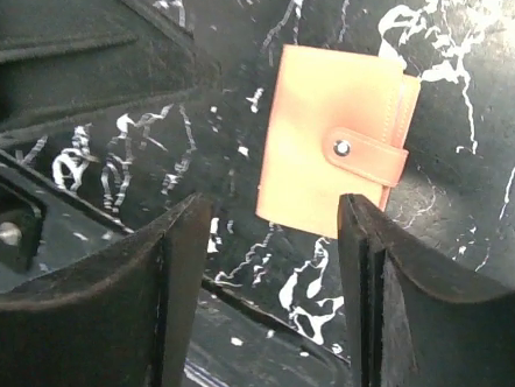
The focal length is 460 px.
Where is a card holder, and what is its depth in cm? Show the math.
Location: (321, 134)
Edge pixels: (319, 234), (353, 54)
Apparent size = sqrt((353 - 319)^2 + (234 - 54)^2) = 183 px
Physical size: about 10.6 cm
Depth = focal length * physical size / apparent size = 460 * 10.6 / 183 = 26.6 cm
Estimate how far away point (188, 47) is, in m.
0.15
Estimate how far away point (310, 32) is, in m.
0.27
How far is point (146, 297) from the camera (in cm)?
10.7
